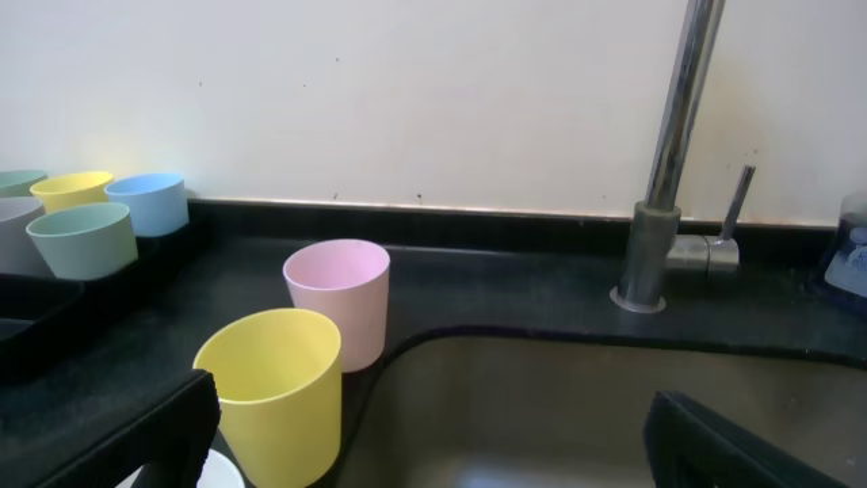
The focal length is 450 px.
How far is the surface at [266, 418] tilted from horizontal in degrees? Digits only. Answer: 89
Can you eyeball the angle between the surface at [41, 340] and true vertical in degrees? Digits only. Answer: 2
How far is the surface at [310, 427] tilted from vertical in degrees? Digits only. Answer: 5
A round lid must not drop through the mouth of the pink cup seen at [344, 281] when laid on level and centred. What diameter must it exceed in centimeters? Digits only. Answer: 6.5
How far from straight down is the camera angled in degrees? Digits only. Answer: 62
